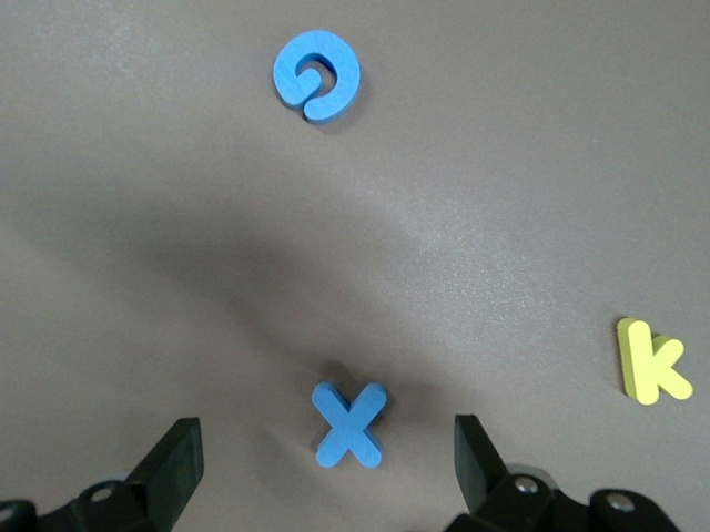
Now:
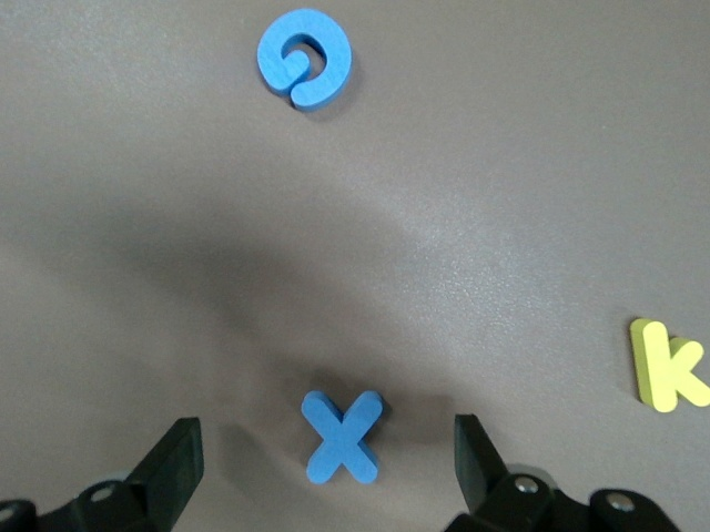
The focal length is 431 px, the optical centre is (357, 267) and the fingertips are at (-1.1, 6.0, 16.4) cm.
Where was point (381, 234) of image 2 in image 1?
[386, 238]
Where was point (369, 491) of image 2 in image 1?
[374, 475]
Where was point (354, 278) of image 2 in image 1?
[361, 279]
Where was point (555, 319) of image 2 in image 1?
[547, 318]
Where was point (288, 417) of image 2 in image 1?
[299, 406]
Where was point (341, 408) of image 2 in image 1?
[348, 398]
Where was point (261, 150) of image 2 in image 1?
[275, 159]
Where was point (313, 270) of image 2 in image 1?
[322, 271]
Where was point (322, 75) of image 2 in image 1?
[333, 91]
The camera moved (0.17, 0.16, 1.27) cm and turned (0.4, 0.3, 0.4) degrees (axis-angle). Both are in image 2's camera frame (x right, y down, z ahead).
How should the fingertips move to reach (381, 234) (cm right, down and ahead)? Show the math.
Same point in image 1: (386, 238)
Lens distortion: small
With the camera's turn undone = (386, 238) rotated by (-0.4, -0.3, -0.4) degrees = (384, 241)
Parallax in y = 241 - 234 = 7 px, too small to triangulate
Depth by eye ≈ 15.6 cm
Right of the camera = (x - centre x) · depth / focal length = (381 - 357) · 15.6 / 431 = 0.9 cm
Down from the camera = (y - centre y) · depth / focal length = (234 - 267) · 15.6 / 431 = -1.2 cm
From the fingertips = (right, down, depth) - fingertips = (0.9, -1.2, 15.6) - (-1.1, 6.0, 16.4) = (2.0, -7.2, -0.8) cm
Between the fingers? no
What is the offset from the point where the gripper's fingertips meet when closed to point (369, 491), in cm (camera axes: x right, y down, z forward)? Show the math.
Same point in image 1: (374, 475)
Lens distortion: small
With the camera's turn undone = (374, 475) rotated by (-0.4, -0.3, -0.4) degrees = (373, 479)
Parallax in y = 479 - 491 = -12 px
Pixels from centre = 479 - 267 = 212 px
Depth = (focal length · move down - pixels from centre · move ahead) / parallax = (431 · 0.16 - 212 · 1.27) / (-12) = (68.96 - 269.24) / (-12) = -200.28 / (-12) = 16.7 cm
Right of the camera = (x - centre x) · depth / focal length = (369 - 357) · 16.7 / 431 = 0.5 cm
Down from the camera = (y - centre y) · depth / focal length = (491 - 267) · 16.7 / 431 = 8.7 cm
From the fingertips = (right, down, depth) - fingertips = (0.5, 8.7, 16.7) - (-1.1, 6.0, 16.4) = (1.6, 2.7, 0.3) cm
Between the fingers? no
